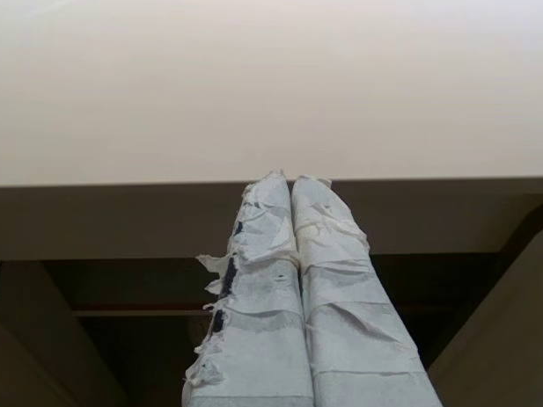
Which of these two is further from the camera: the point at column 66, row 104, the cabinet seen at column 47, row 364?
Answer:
The cabinet seen at column 47, row 364 is the more distant one.
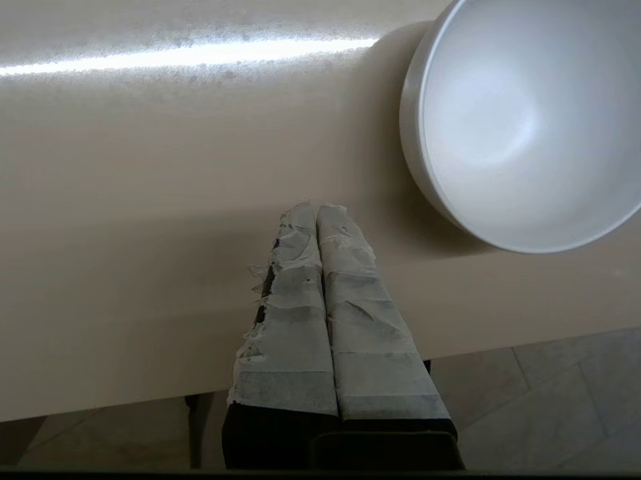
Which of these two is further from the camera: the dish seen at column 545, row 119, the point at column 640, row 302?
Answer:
The point at column 640, row 302 is the more distant one.
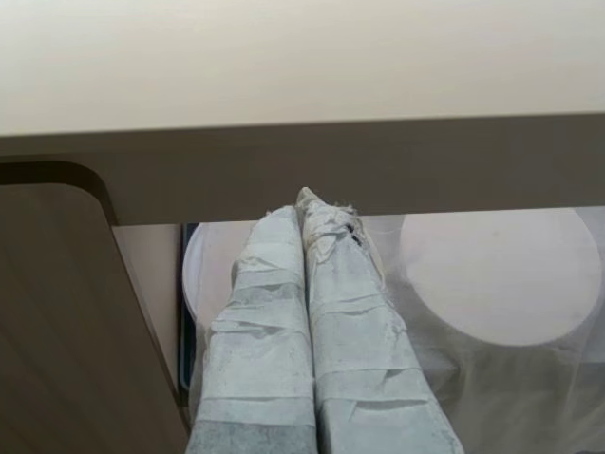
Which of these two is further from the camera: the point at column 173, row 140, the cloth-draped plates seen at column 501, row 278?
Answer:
The cloth-draped plates seen at column 501, row 278 is the more distant one.
